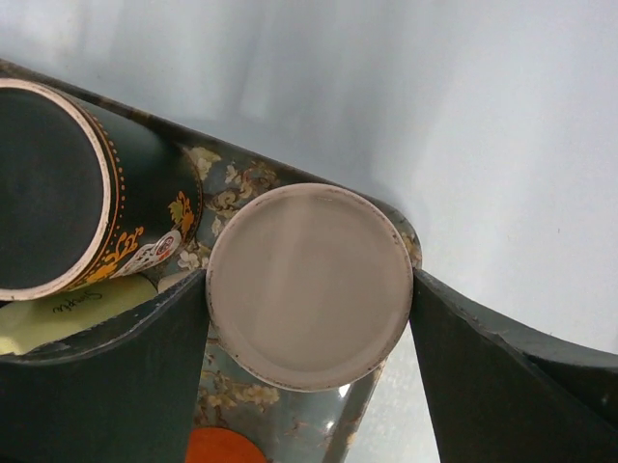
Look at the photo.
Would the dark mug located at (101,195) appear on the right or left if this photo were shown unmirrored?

Left

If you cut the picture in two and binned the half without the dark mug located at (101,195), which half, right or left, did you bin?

Right

